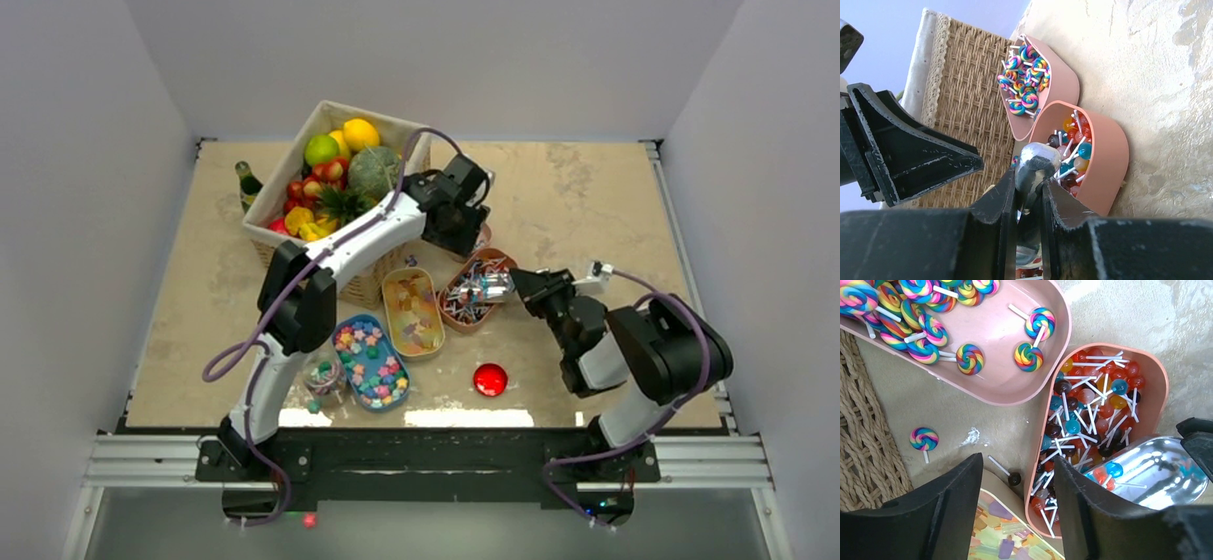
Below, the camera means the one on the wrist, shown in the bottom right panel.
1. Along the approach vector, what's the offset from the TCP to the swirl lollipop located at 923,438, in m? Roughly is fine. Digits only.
0.06
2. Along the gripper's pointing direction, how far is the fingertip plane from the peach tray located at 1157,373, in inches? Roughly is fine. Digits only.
3
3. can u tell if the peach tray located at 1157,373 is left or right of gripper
right
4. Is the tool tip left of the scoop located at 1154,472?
Yes.
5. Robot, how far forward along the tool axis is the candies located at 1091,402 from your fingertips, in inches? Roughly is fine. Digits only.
3
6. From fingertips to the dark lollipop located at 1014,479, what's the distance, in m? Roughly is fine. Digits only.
0.10
